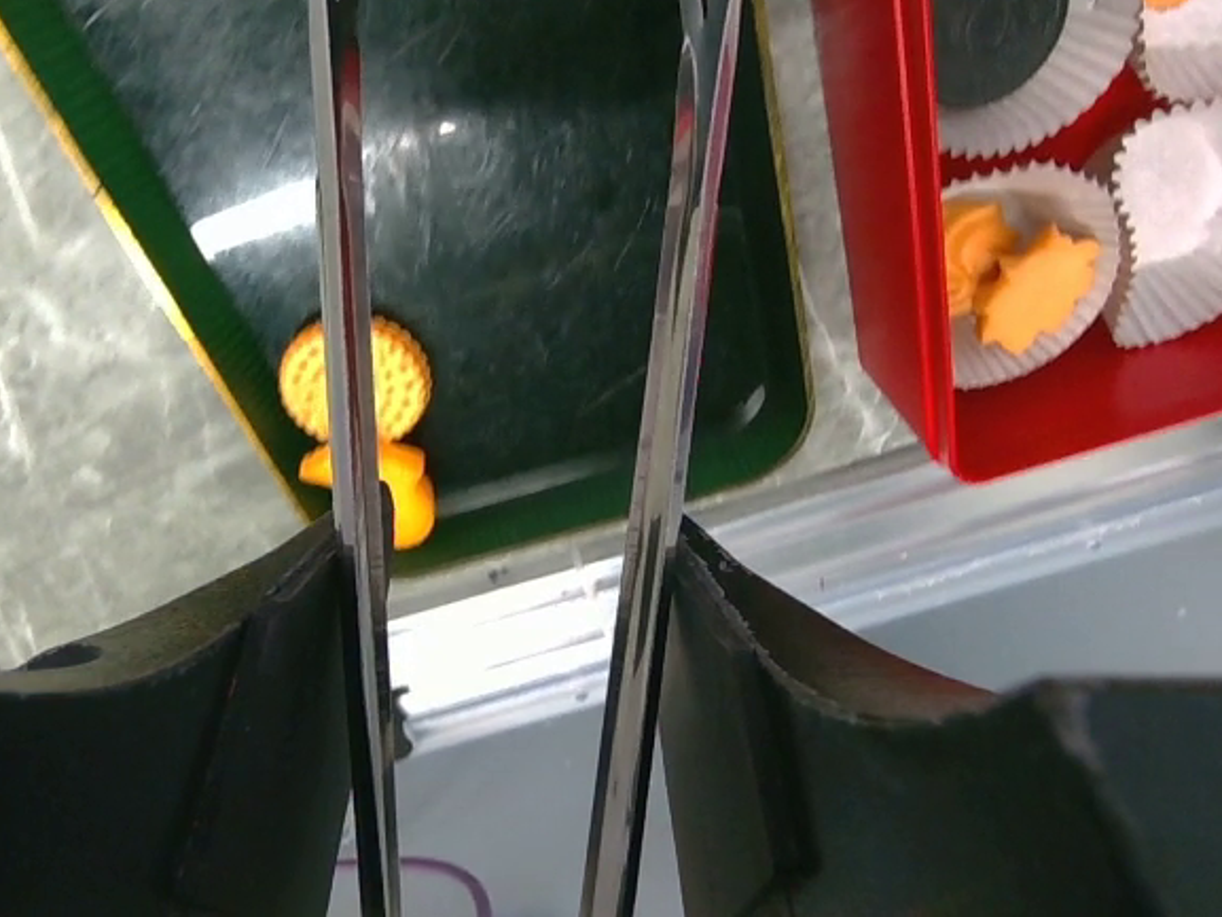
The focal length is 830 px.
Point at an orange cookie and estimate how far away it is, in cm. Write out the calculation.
Location: (1040, 286)
Endpoints: (995, 342), (1070, 240)
Apparent size = sqrt((1070 - 995)**2 + (342 - 240)**2) = 127 px
Actual size ~ 3.7 cm
Depth = focal length * actual size / apparent size = 830 * 3.7 / 127 = 24.2 cm
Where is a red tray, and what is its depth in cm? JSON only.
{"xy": [1100, 397], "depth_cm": 26.7}
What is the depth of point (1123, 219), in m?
0.24
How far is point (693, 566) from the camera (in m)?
0.11
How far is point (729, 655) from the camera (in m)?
0.08
